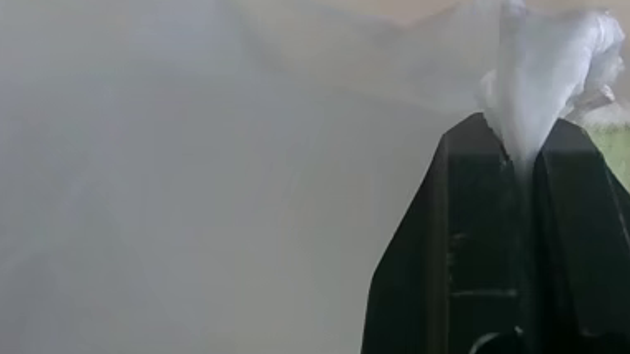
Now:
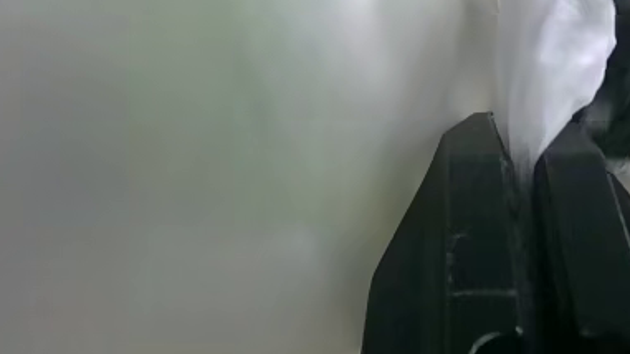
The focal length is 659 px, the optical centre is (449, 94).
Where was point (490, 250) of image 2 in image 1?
on the gripper
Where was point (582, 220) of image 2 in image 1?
on the gripper
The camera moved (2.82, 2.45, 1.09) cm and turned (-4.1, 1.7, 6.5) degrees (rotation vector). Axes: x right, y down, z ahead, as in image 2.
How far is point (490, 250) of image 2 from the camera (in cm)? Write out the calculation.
In image 1: it moves with the camera, so can't triangulate
Estimated depth ≈ 6.4 cm
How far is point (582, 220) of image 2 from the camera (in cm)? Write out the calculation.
In image 1: it moves with the camera, so can't triangulate
Estimated depth ≈ 6.7 cm
